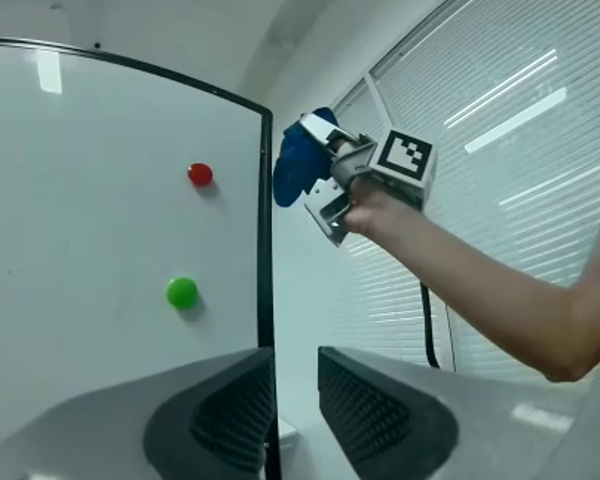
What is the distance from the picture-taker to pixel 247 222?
9.97 inches

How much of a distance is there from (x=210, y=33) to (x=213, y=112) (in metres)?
2.006

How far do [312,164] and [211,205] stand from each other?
14.5 cm

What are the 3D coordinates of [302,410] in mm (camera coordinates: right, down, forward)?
(15, 891, 1009)

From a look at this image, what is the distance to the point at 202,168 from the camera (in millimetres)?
236

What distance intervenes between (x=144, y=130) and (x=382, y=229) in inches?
11.64

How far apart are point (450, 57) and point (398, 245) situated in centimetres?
84.5

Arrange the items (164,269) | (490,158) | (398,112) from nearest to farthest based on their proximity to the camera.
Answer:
(164,269) → (490,158) → (398,112)

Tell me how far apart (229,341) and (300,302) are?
969 mm

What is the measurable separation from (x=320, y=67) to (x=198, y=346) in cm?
169.7

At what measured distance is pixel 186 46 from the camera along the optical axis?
1.437m

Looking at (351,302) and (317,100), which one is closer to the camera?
(351,302)

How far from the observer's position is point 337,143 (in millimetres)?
271

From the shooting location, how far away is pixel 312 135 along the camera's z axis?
0.284 meters

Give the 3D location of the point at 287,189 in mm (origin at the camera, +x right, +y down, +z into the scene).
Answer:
(-17, -70, 306)

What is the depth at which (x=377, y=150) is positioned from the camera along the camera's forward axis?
231 millimetres

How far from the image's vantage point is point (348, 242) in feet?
3.015

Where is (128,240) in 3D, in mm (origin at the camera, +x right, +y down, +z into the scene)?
(-162, 1, 181)

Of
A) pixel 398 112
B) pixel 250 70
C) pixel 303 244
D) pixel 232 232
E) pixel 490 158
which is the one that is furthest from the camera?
pixel 250 70

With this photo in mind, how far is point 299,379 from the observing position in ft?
3.505

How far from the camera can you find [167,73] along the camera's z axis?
0.736 feet

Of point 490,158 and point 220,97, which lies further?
point 490,158

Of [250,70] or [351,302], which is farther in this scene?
[250,70]
